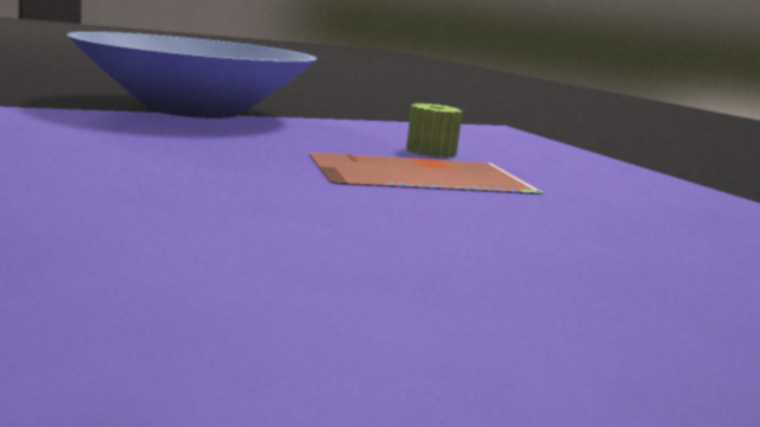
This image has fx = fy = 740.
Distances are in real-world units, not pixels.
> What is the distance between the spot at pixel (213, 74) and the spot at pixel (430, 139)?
11 cm
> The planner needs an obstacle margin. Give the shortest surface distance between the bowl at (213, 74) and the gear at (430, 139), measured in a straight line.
6 cm
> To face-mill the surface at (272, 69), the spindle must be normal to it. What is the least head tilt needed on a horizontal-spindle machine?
44 deg
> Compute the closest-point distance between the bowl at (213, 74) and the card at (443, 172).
6 cm
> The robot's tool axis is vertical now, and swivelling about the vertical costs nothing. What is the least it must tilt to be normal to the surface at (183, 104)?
39 deg
